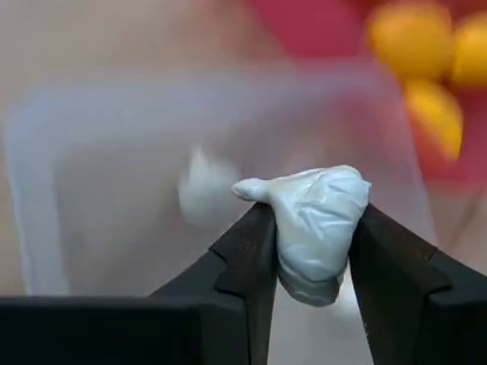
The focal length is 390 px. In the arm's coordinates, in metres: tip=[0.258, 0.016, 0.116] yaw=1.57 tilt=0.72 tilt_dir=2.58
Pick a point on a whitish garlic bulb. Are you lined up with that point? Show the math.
Whitish garlic bulb: at (309, 228)
Where the gripper would land if lowered vertically: (203, 235)
Offset right in the picture ≈ -0.011 m (measured parallel to the ground, though from here the point appears right of the landing spot)
Offset up in the picture ≈ -0.003 m
Picture right, in the arm's axes = (cos(yaw), sin(yaw)) = (cos(1.57), sin(1.57)) = (0.001, 1.000)
Picture up, in the arm's axes = (-sin(yaw), cos(yaw)) = (-1.000, 0.001)
Move = offset right · picture right + offset up · picture up = -0.011 · (0.001, 1.000) + (-0.003) · (-1.000, 0.001) = (0.003, -0.011) m
New position = tip + move = (0.258, 0.016) + (0.003, -0.011) = (0.261, 0.005) m
Length of the move = √(0.003² + (-0.011)²) = 0.011 m
Lined up (within 0.02 m)? 0.011 < 0.02, so yes
